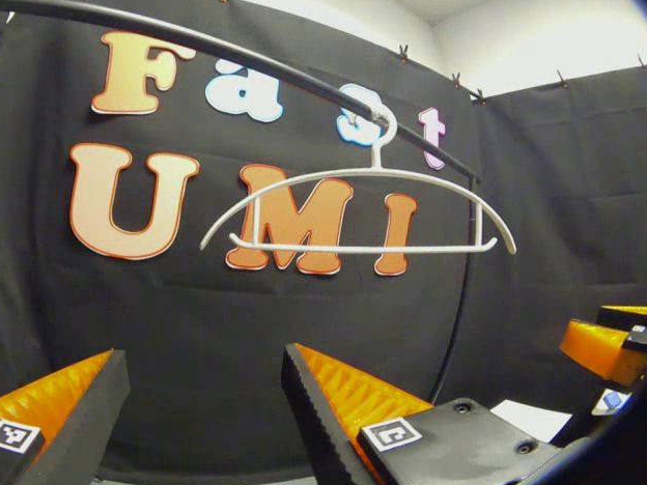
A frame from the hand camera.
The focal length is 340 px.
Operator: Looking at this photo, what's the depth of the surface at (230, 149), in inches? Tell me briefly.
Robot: The surface at (230, 149) appears at a camera distance of 33.2 in.
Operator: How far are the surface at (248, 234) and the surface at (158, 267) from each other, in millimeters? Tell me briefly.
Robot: The surface at (158, 267) lies at a distance from the surface at (248, 234) of about 259 mm.
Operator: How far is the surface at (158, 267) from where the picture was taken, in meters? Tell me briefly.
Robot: The range from the camera to the surface at (158, 267) is 0.769 m.
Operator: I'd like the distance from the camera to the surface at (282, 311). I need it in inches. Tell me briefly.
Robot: The surface at (282, 311) lies at roughly 37.2 in from the camera.
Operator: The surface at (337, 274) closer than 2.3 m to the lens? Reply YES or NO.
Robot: YES
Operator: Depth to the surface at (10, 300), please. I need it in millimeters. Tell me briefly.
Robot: The camera sees the surface at (10, 300) at a depth of 548 mm.
